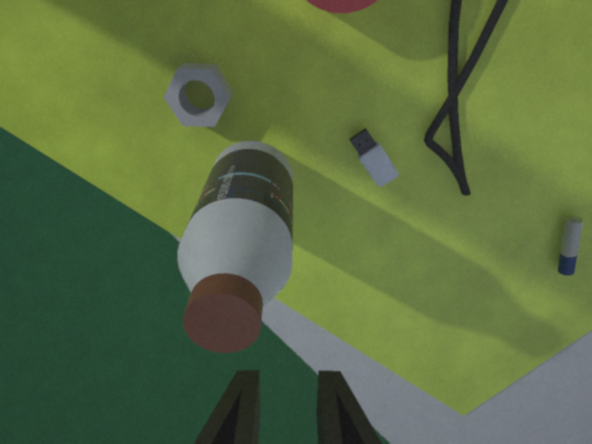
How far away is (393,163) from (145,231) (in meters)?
0.659

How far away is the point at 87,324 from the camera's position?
2.017 ft

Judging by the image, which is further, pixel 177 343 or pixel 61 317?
pixel 177 343

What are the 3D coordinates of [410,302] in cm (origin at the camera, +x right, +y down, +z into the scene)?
(8.8, 6.2, 34.3)

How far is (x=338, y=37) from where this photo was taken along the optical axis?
9.88 inches

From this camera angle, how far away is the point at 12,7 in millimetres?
243

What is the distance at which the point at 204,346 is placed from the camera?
17.7cm

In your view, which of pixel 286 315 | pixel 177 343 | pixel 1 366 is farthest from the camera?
pixel 177 343

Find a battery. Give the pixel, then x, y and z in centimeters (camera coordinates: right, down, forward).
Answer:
(570,245), at (18.9, 1.6, 30.6)

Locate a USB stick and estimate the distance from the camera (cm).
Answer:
[374,158], 27.5 cm

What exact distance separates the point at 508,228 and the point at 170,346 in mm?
581

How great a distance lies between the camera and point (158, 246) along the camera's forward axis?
2.797 feet

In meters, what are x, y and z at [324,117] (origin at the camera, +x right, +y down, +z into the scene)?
(0.017, -0.064, 0.273)

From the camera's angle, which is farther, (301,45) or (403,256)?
(403,256)

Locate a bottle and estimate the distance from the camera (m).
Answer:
[238,246], 0.186 m

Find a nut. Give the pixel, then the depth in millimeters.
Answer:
(184, 104), 258 millimeters

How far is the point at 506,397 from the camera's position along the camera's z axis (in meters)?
0.399

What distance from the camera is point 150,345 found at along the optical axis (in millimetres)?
691

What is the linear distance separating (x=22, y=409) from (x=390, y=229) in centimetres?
44.6

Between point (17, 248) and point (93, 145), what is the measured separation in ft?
1.309

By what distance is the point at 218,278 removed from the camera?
17.3 cm
